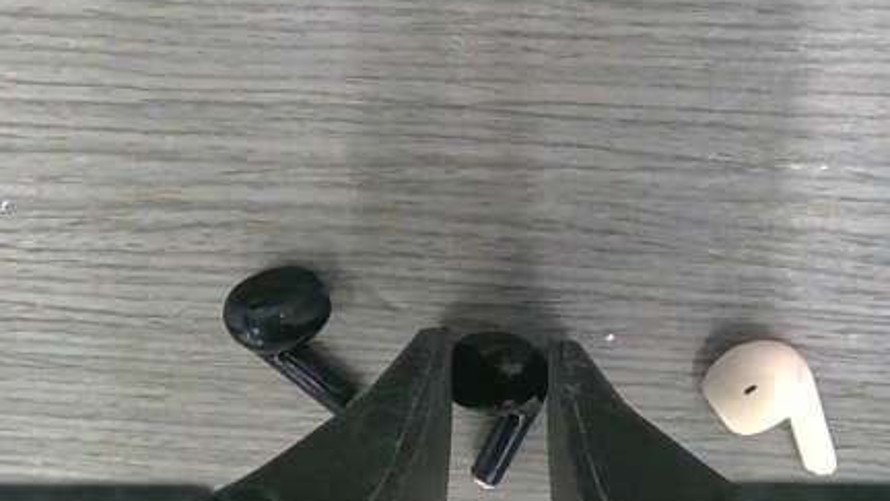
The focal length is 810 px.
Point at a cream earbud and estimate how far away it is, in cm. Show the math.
Location: (759, 388)
Edges: (764, 432), (803, 357)
Span in the image = sqrt((803 - 764)**2 + (432 - 357)**2) = 85 px
Physical span ~ 1.5 cm
Distance = focal length * physical span / span in the image = 810 * 1.5 / 85 = 14.3 cm
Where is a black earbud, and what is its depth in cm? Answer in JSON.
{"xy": [501, 376], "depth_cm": 14.4}
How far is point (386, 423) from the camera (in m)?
0.101
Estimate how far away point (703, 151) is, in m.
0.141
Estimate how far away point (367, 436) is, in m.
0.096
